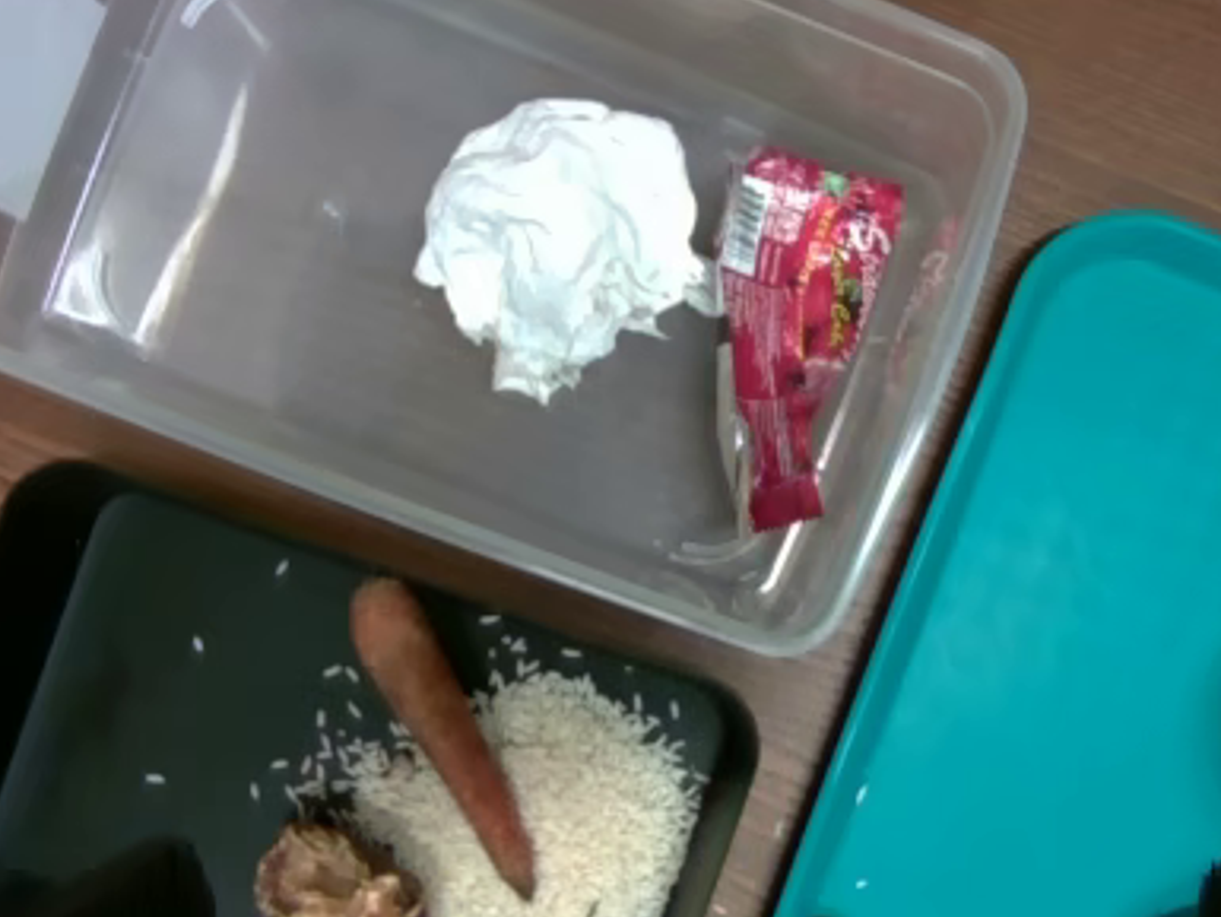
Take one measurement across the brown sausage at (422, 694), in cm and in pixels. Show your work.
Real size ≈ 12.6 cm
Opposite edges: (365, 584), (527, 896)
Apparent size = √((527 - 365)² + (896 - 584)²) = 352 px
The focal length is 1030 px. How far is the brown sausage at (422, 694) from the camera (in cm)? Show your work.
Distance = focal length · real size / apparent size = 1030 · 12.6 / 352 = 36.9 cm
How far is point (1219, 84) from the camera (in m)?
0.40
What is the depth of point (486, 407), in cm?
38.6
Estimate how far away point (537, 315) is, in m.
0.35
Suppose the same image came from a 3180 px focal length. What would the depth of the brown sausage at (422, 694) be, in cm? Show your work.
Distance = focal length · real size / apparent size = 3180 · 12.6 / 352 = 113.8 cm
